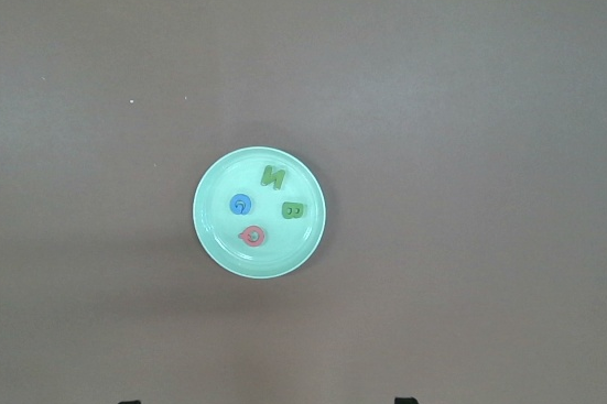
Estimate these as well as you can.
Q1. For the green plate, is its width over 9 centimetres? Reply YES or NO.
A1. YES

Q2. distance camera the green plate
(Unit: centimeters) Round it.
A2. 65

